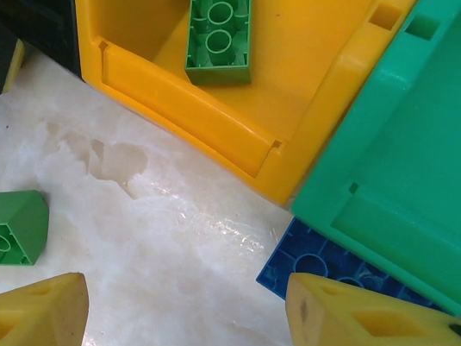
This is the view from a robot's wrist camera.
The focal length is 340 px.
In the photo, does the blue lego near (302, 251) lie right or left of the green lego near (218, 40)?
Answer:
right
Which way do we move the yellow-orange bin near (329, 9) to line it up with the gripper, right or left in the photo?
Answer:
left
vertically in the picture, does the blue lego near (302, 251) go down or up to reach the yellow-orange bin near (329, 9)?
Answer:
up
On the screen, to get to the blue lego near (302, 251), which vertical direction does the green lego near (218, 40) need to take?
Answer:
down
